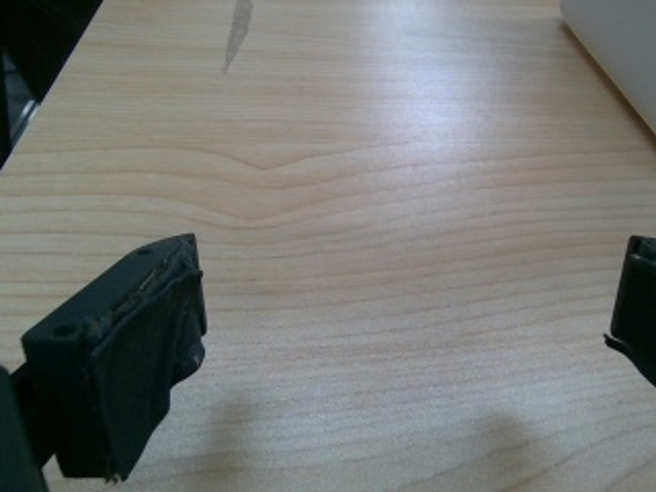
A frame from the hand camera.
Along the camera's viewing axis, the surface at (261, 335) is 126 mm out.
In camera coordinates, the surface at (87, 169) has a depth of 166 mm.
The surface at (27, 197) is at a depth of 157 mm.
In the comparison between the surface at (189, 218) and the surface at (296, 318), the closer to the camera is the surface at (296, 318).
The camera is separated from the surface at (103, 255) by 142 mm.
The range from the camera to the surface at (546, 107) is 199 mm.
